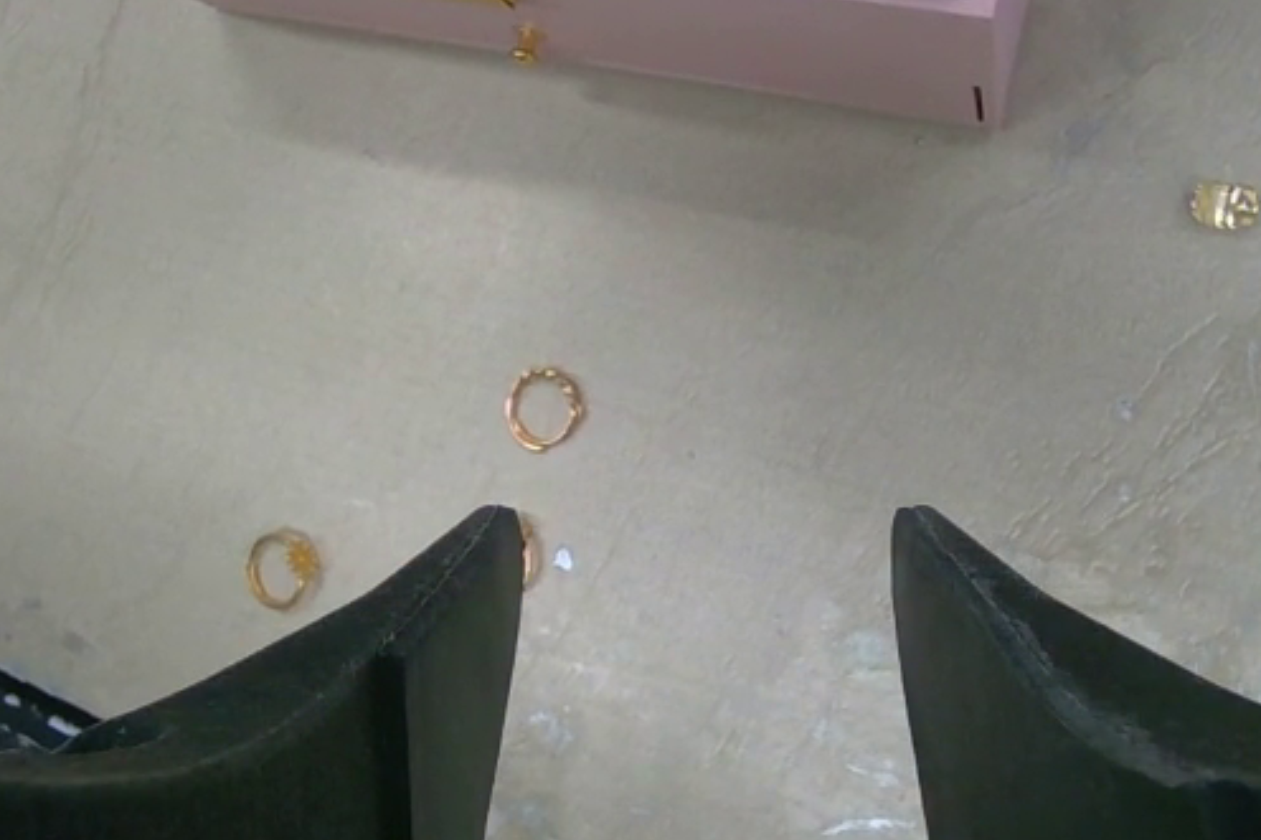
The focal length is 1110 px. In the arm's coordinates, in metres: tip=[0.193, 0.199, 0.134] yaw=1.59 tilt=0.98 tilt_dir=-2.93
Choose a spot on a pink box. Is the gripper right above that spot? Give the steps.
Pink box: pixel (848, 41)
Where the gripper would land: (851, 507)
Error right in the image ≈ 0.010 m
Error up in the image ≈ 0.094 m
Image right, in the arm's axes = (cos(yaw), sin(yaw)) = (cos(1.59), sin(1.59)) = (-0.019, 1.000)
Image up, in the arm's axes = (-sin(yaw), cos(yaw)) = (-1.000, -0.019)
Move = error right × image right + error up × image up = 0.010 × (-0.019, 1.000) + 0.094 × (-1.000, -0.019) = (-0.094, 0.008) m
Target = tip + move = (0.193, 0.199) + (-0.094, 0.008) = (0.099, 0.207) m
Distance to move = √((-0.094)² + 0.008²) = 0.094 m
Lined up (within 0.02 m)? 0.094 ≥ 0.02, so no
